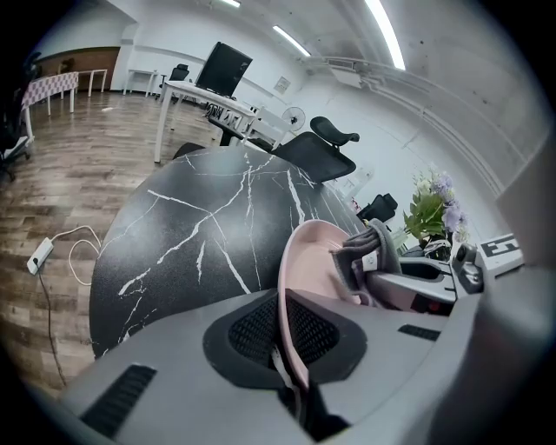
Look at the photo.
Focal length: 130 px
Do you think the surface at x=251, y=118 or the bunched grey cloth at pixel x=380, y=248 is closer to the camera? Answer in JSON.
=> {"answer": "bunched grey cloth at pixel x=380, y=248"}
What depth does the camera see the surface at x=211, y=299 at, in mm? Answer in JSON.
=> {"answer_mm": 84}
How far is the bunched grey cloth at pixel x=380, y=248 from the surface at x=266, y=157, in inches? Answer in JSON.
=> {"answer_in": 14}
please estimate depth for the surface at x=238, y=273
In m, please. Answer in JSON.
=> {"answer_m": 0.11}
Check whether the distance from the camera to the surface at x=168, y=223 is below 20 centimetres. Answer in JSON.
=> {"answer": true}
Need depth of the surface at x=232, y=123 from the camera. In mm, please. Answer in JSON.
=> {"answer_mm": 2894}
